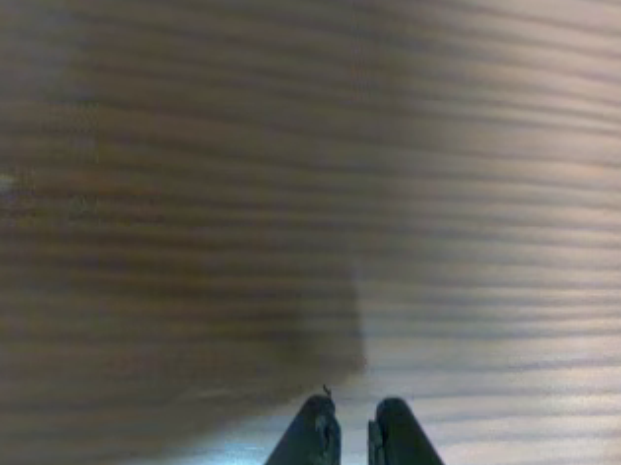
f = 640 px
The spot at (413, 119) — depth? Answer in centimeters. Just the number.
10.6
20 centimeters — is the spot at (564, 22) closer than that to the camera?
Yes
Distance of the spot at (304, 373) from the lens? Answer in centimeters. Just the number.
10.7
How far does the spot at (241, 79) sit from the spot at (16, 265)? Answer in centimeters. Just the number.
4.2
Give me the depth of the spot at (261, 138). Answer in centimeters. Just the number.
10.0
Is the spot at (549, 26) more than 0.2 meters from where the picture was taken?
No
